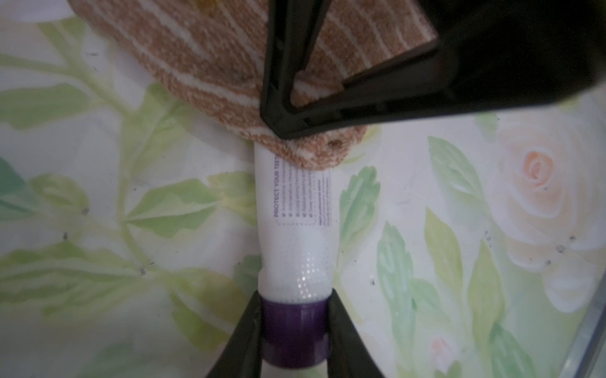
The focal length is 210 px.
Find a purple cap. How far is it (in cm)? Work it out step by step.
Pixel: (295, 347)
Edge pixels: (262, 333), (327, 333)
Size in the image = 327 − 262 = 65 px
True size ≈ 2.4 cm
Distance = focal length × true size ÷ size in the image = 210 × 2.4 ÷ 65 = 7.8 cm
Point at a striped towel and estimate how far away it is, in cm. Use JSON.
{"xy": [196, 42], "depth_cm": 8.9}
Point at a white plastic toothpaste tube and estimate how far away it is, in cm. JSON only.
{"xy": [297, 214], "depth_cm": 9.1}
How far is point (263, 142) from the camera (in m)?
0.09
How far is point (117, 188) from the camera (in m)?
0.09
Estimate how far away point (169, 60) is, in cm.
8.9
